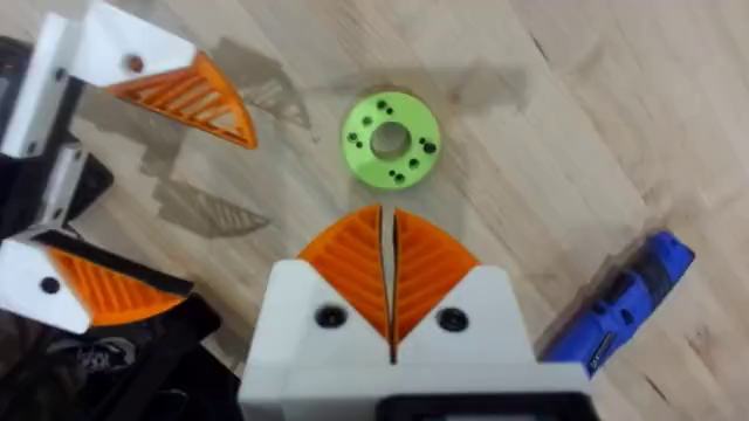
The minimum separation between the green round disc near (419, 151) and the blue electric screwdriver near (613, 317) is 215 millimeters.
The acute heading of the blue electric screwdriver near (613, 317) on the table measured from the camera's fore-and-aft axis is 38°.
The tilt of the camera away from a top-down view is 17°.
